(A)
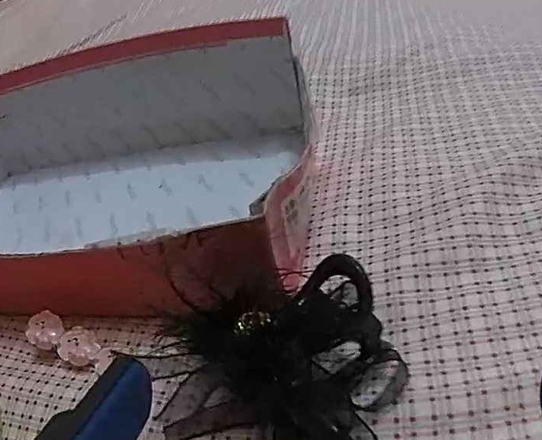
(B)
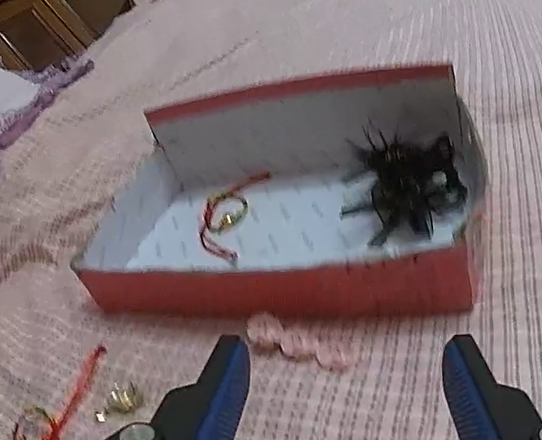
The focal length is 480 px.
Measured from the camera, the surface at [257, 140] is 0.406 m away.
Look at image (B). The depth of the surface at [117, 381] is 0.281 m.
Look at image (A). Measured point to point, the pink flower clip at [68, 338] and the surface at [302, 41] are 0.358 m apart.
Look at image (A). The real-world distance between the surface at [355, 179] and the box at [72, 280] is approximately 0.159 m.
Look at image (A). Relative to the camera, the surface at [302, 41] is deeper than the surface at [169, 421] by 0.281 m.
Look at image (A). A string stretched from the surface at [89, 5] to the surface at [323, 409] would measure 0.985 m.
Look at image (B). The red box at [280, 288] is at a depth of 0.262 m.
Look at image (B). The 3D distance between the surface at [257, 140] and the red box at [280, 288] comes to 0.180 m.
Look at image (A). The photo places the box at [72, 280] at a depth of 0.199 m.
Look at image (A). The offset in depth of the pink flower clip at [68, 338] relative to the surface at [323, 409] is 0.067 m.
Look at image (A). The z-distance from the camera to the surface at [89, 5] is 0.874 m.
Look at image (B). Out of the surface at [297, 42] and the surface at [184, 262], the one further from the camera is the surface at [297, 42].
